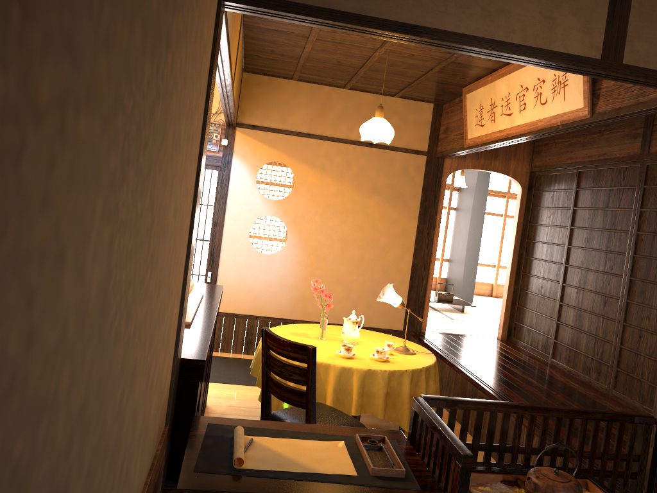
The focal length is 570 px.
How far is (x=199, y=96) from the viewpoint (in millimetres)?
1934

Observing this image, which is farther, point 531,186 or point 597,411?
point 531,186

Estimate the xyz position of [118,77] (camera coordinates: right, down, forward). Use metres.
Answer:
(-0.29, -0.21, 0.79)

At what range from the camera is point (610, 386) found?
15.8ft

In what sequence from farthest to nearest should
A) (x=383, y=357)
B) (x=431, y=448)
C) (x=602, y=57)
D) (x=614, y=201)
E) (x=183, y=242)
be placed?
(x=614, y=201) → (x=383, y=357) → (x=602, y=57) → (x=431, y=448) → (x=183, y=242)

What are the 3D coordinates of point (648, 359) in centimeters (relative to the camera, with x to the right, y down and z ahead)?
(250, 101, 445)

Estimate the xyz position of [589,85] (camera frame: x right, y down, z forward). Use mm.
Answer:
(1630, -899, 3545)

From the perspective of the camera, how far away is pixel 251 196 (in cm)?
616

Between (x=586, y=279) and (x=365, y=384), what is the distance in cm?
280

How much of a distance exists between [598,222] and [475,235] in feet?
15.1

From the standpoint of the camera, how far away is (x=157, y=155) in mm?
1212

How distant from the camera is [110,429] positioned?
107 centimetres

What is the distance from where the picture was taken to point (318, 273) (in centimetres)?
632

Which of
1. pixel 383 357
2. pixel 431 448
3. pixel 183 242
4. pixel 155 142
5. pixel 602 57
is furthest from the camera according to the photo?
pixel 383 357

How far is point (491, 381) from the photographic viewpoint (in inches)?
187

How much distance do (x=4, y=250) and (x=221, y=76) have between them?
344 centimetres

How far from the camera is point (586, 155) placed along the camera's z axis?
557 cm

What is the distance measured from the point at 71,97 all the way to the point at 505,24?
2.24 meters

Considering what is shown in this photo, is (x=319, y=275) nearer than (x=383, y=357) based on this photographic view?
No

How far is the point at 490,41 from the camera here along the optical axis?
2.43m

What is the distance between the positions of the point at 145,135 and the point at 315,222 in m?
5.24

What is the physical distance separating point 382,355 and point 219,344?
2775 mm

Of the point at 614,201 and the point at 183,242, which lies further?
the point at 614,201
